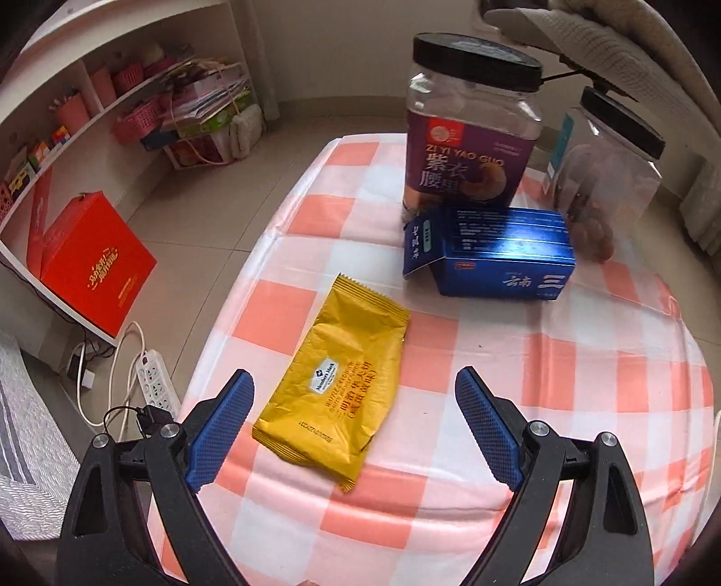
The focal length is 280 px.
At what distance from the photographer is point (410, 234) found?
8.57 inches

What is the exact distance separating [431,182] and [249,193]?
0.70m

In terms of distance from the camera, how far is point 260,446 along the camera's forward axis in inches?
6.35

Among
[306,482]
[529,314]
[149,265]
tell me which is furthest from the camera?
[149,265]

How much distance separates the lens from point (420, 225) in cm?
21.2

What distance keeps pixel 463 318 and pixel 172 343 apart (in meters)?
0.58

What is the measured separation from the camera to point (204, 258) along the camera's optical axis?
2.050 feet

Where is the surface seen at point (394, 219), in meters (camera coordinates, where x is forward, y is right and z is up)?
(0.251, 0.037, 0.074)

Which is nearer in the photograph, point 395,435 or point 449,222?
point 395,435

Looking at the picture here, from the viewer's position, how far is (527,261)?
0.16 meters

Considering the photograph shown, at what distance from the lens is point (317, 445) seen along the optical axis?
5.86 inches

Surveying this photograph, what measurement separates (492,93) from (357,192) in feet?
0.59

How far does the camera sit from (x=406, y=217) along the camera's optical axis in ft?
0.80

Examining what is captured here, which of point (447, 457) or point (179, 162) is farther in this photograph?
point (179, 162)

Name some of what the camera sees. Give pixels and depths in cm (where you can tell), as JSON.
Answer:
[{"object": "table", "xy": [563, 360], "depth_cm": 16.8}, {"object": "clear jar", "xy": [608, 180]}, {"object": "white power strip", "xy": [156, 383], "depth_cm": 42.9}, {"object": "red box", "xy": [90, 265]}, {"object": "blue box", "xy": [500, 257], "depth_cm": 16.8}, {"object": "purple-labelled jar", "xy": [469, 131], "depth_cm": 14.4}]

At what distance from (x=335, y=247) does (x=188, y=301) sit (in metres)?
0.49

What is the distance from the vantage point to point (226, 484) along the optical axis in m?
0.15

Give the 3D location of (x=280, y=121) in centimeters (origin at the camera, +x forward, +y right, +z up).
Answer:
(99.0, -32.2, 76.2)
